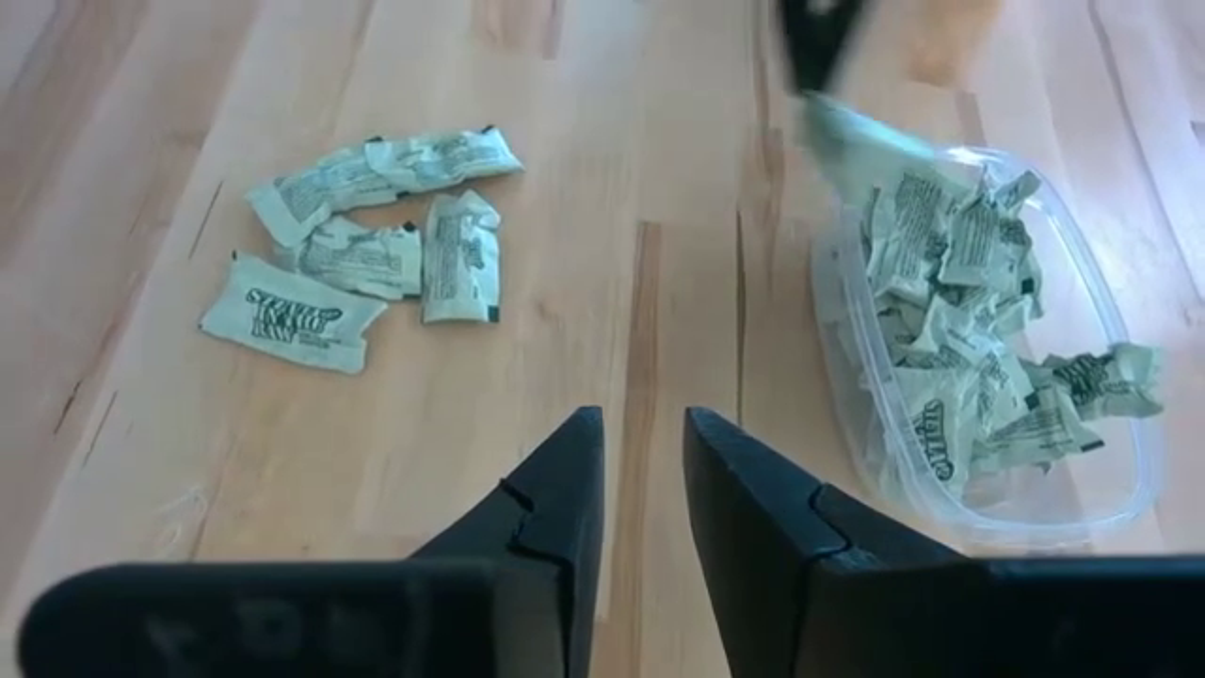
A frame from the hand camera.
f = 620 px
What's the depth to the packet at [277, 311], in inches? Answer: Its depth is about 8.3 in.
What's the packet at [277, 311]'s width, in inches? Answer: Around 1.1 in, I'd say.
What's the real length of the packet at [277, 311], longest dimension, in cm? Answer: 5.4 cm.
